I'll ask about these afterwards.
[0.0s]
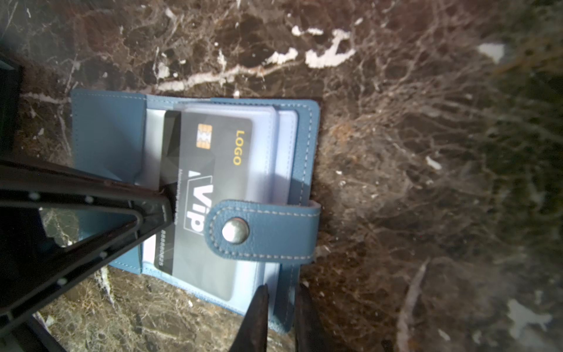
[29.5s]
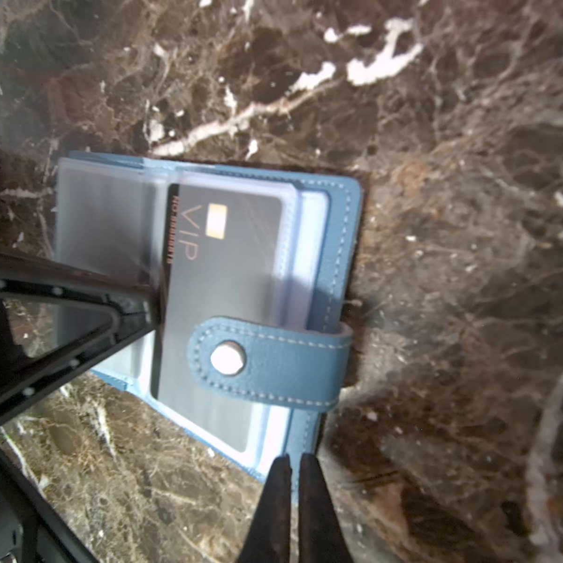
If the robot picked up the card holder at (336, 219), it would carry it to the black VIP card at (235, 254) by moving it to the left in the frame.
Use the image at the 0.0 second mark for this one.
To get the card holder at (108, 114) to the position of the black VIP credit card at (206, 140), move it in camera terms 0.066 m right, 0.019 m down and 0.020 m back.
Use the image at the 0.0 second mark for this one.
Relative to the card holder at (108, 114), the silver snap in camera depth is closer.
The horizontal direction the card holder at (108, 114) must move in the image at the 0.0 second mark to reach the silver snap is right.
